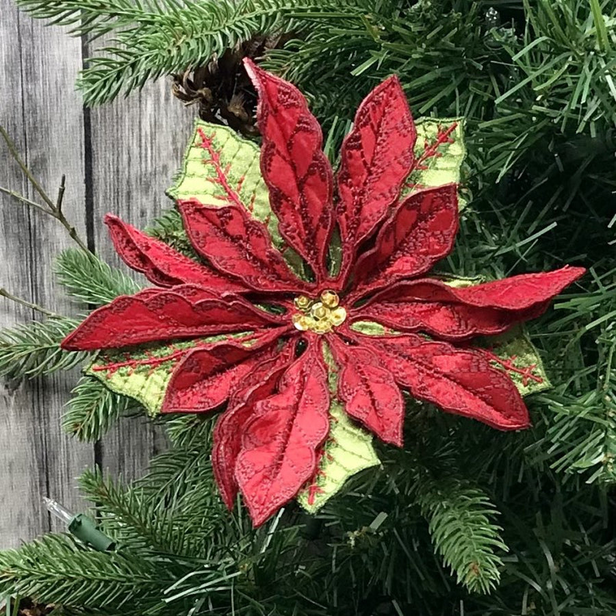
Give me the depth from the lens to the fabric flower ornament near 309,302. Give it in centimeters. 48.1 cm
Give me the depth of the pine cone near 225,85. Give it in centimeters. 55.8 cm
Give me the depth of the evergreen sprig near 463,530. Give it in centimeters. 46.2 cm
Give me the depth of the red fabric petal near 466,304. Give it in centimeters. 45.8 cm
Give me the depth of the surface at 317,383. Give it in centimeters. 46.3 cm
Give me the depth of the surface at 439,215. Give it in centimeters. 46.3 cm
